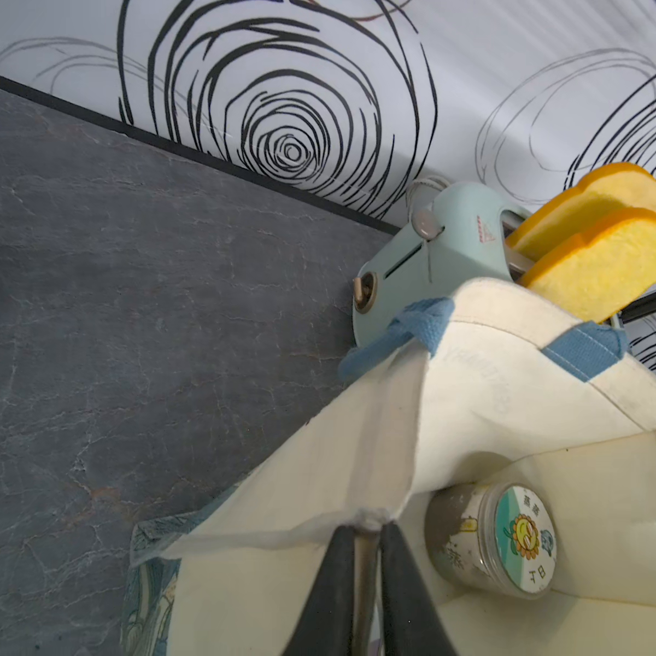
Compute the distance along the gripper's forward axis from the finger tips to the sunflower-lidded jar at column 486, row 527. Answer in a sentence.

Measured along the approach axis, the fingertips are short of the sunflower-lidded jar at column 486, row 527 by 140 millimetres.

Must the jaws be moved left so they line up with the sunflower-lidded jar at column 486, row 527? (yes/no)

no

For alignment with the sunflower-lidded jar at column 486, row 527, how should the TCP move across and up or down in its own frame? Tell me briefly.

The gripper should go 100 millimetres right and 183 millimetres down.

